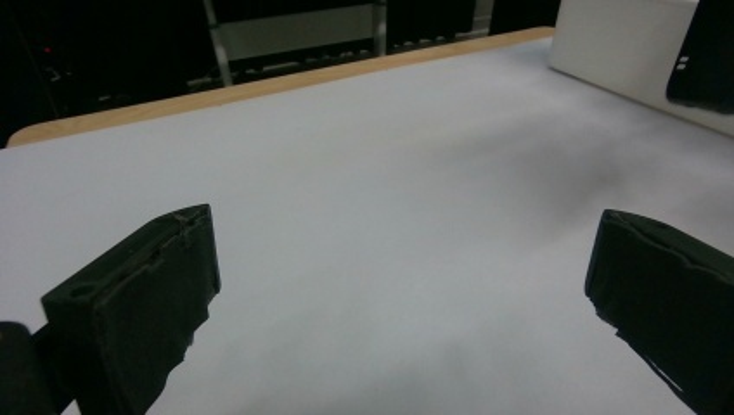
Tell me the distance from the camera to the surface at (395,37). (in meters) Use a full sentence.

The surface at (395,37) appears at a camera distance of 2.336 m.

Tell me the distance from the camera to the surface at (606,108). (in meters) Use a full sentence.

The surface at (606,108) appears at a camera distance of 0.372 m.

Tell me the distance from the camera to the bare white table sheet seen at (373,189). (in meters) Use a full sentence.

The bare white table sheet seen at (373,189) appears at a camera distance of 0.273 m.

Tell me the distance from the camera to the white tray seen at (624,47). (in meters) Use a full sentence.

The white tray seen at (624,47) appears at a camera distance of 0.370 m.

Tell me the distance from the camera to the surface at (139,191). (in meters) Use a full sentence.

The surface at (139,191) appears at a camera distance of 0.272 m.

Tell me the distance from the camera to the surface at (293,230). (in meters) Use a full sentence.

The surface at (293,230) appears at a camera distance of 0.239 m.

